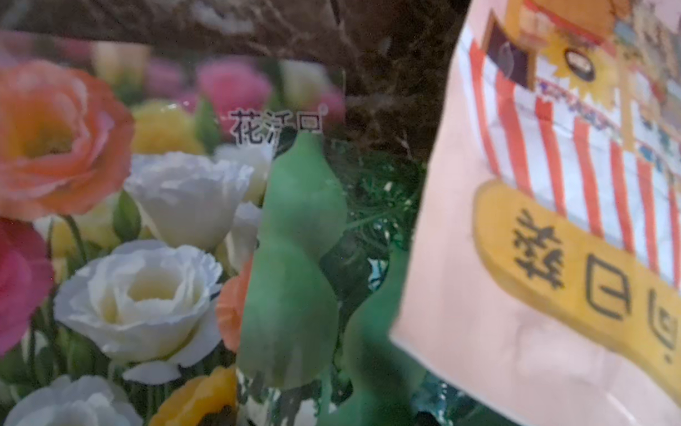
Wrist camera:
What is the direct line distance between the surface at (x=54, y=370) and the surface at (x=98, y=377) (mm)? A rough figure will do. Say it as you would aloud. nine millimetres
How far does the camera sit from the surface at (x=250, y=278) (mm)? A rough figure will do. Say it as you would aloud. ninety-two millimetres
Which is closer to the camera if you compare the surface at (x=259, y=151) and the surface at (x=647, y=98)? the surface at (x=259, y=151)
